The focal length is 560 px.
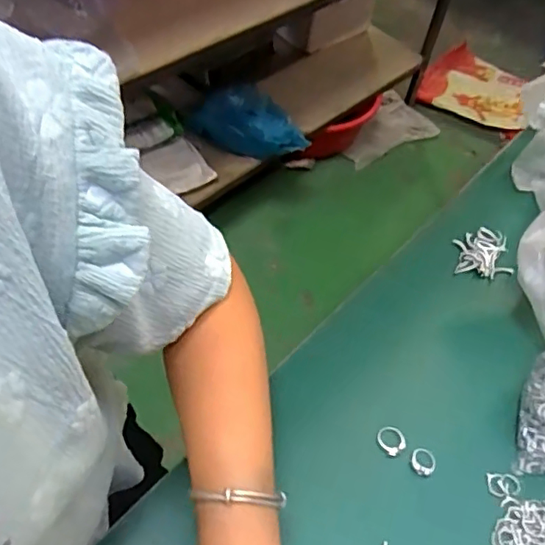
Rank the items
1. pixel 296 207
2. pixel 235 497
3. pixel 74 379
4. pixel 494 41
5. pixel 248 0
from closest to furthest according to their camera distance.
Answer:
pixel 74 379, pixel 235 497, pixel 248 0, pixel 296 207, pixel 494 41

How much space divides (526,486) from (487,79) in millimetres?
1718

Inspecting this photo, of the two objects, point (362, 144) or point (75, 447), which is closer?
point (75, 447)

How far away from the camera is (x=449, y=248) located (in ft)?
1.94

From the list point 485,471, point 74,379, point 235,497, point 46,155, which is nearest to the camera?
point 46,155

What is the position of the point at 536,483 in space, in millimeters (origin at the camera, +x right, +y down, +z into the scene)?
(211, 169, 448)

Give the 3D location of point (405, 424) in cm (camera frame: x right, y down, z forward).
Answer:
(11.1, 12.6, 46.5)

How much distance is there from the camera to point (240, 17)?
138.4 centimetres

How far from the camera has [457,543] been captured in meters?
0.41

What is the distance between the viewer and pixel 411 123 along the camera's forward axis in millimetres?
1790

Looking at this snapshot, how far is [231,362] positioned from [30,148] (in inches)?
7.43

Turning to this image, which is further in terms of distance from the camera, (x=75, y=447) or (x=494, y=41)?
(x=494, y=41)

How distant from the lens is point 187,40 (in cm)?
147.9

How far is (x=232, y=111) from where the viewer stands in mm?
1343

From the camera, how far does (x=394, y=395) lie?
1.584 feet

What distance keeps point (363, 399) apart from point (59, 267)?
0.30 m

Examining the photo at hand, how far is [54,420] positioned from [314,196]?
1.38 meters

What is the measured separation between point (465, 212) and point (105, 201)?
46.3 centimetres

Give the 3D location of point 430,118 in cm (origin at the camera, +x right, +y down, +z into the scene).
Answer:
(52.2, -50.7, 184.4)

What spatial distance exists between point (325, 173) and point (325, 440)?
4.166 feet

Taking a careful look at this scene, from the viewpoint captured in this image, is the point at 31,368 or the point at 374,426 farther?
the point at 374,426

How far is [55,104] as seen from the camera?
0.749 feet

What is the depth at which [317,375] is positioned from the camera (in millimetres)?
487
